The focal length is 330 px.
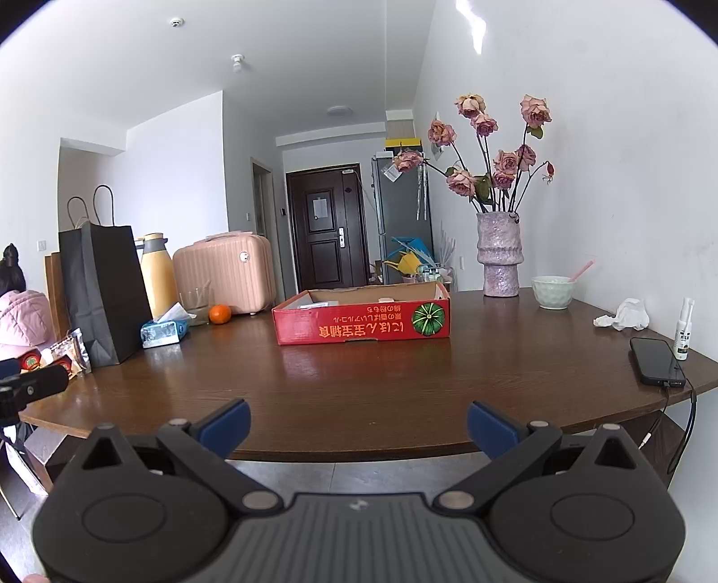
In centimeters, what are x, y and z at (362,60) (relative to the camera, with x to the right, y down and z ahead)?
(2.1, -242.9, 236.3)

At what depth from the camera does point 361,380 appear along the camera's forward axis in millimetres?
436

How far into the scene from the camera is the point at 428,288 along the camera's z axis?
775 mm

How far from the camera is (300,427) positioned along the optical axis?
0.336 m

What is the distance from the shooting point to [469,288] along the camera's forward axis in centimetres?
204.6

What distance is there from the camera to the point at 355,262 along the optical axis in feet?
16.757

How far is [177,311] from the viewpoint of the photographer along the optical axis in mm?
724

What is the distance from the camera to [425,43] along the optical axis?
195.3cm

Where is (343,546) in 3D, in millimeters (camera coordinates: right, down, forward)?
(-3, 34, 43)

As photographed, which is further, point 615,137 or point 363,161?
point 363,161

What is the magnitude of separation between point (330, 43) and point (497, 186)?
242.0 centimetres

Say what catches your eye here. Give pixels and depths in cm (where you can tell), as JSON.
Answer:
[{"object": "red box", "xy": [364, 321], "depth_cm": 58.5}, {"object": "orange", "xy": [220, 314], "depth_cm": 85.9}, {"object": "phone", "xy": [656, 361]}]

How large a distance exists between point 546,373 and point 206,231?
10.578ft

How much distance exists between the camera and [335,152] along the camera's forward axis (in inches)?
182.93

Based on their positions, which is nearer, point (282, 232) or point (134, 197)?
point (134, 197)

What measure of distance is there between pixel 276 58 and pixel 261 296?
258.9 cm

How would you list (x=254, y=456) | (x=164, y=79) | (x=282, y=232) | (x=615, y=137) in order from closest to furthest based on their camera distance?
(x=254, y=456), (x=615, y=137), (x=164, y=79), (x=282, y=232)

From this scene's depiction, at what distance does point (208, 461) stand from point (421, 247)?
118.02 inches
